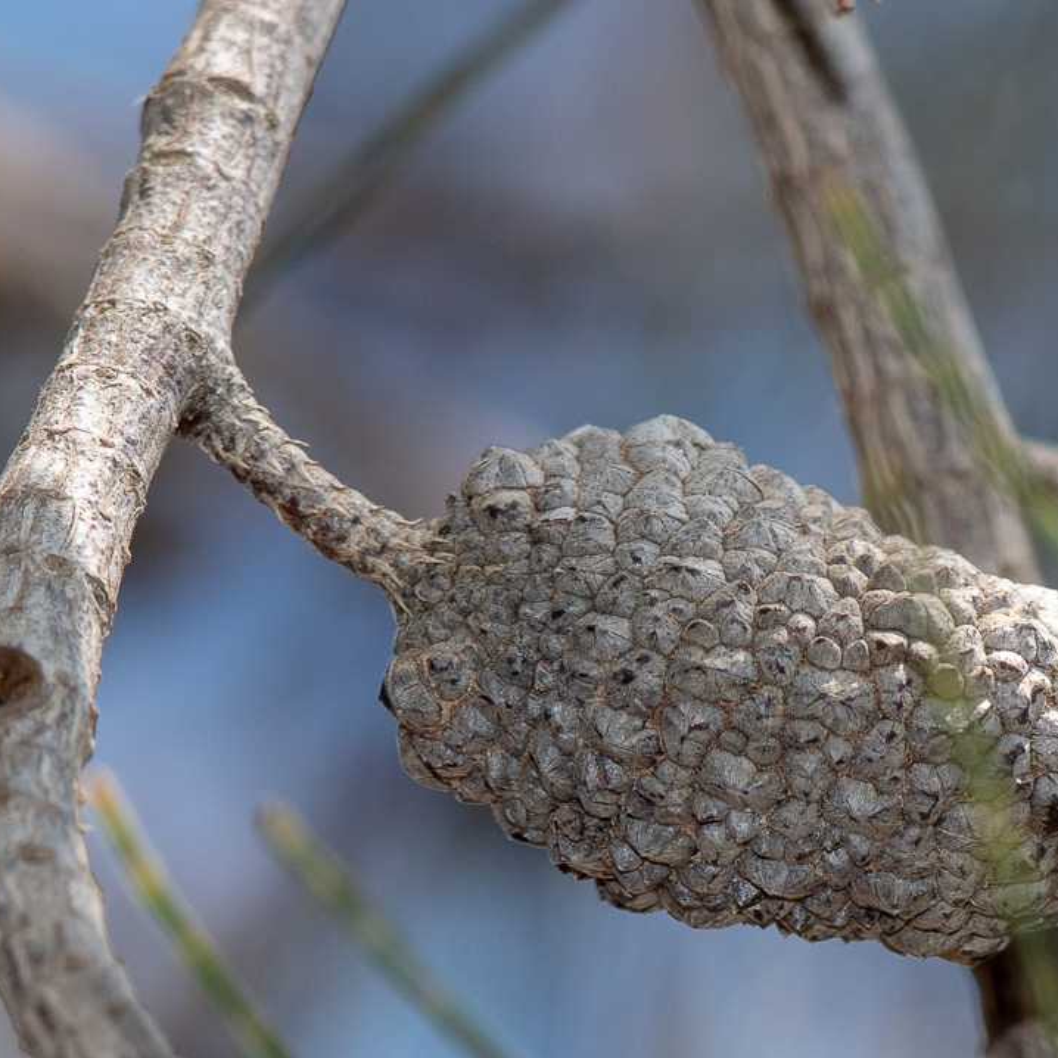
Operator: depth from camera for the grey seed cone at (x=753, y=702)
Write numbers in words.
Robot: three inches
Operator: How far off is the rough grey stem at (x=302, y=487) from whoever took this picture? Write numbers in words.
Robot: three inches
